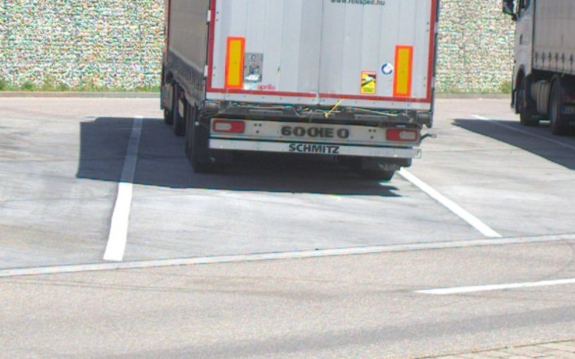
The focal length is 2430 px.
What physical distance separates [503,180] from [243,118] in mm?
3688

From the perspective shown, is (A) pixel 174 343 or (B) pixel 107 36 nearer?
(A) pixel 174 343

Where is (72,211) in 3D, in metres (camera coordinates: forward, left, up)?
(23.10, 2.05, -0.30)

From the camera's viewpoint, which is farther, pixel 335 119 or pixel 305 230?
pixel 335 119

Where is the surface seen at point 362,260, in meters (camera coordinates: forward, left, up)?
(19.71, -0.61, -0.65)

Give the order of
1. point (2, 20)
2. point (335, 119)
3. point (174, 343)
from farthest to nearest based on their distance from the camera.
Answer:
point (2, 20) → point (335, 119) → point (174, 343)

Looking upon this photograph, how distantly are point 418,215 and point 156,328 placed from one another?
1075cm

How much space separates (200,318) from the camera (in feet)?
48.4

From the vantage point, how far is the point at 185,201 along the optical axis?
24782 millimetres

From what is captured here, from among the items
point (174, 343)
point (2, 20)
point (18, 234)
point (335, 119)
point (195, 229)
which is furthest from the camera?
point (2, 20)

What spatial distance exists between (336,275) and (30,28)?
117 ft

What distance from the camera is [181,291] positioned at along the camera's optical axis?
54.3 feet

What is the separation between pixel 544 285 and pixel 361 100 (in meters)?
9.61

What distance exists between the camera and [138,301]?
15621mm

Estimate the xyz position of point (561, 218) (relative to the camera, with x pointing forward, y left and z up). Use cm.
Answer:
(2500, -279, -39)

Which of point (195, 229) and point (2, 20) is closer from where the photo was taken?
point (195, 229)

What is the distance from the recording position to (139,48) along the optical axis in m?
55.3

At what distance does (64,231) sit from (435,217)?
4.67m

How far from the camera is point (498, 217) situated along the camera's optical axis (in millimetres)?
24574

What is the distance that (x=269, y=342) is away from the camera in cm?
1329

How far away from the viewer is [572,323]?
14463 millimetres

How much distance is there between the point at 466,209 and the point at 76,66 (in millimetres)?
28949

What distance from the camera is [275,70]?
26604mm
